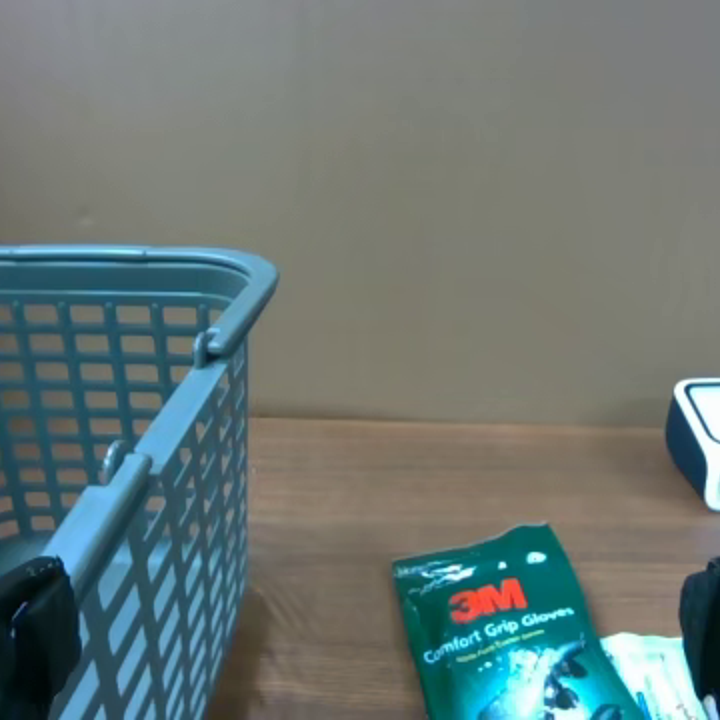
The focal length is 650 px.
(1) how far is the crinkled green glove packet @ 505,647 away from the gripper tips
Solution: 15.6 in.
